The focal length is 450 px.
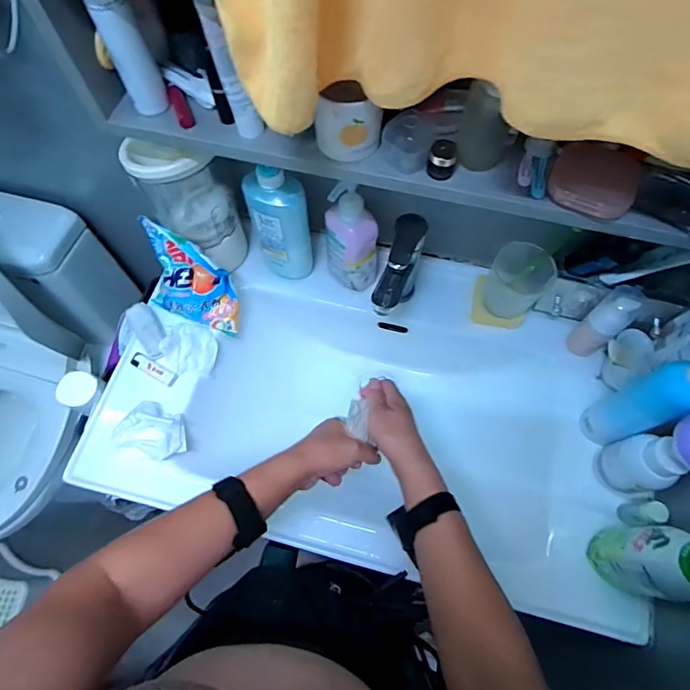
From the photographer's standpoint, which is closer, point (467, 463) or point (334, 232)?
point (334, 232)

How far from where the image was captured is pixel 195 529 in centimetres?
41.1

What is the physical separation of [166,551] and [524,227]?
621 millimetres

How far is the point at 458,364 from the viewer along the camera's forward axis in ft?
2.520

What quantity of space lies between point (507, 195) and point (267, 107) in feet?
0.833

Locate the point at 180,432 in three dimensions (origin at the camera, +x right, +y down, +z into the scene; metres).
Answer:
(-0.240, 0.127, 0.654)

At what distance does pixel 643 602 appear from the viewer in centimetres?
57.1

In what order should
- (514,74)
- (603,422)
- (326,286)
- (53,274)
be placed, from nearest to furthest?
(514,74) < (603,422) < (326,286) < (53,274)

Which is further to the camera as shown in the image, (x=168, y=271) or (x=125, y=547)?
(x=168, y=271)

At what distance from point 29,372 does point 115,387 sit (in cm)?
67.9

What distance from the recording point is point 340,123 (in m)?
0.432

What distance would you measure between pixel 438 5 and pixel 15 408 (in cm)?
135.2

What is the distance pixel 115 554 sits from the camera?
36.8cm

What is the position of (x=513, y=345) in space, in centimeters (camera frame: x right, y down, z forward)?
(27.0, 0.1, 71.5)

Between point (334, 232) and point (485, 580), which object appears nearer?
point (485, 580)

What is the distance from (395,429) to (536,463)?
26.2 cm

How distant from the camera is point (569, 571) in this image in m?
0.592

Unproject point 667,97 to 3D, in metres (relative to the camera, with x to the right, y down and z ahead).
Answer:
(0.214, -0.164, 0.297)

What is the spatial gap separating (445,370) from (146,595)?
55.8 cm

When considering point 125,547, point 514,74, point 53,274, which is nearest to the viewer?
point 514,74

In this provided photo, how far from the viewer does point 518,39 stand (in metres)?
0.299

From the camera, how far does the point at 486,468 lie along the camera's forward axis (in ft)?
2.341

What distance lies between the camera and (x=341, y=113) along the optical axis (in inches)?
16.68
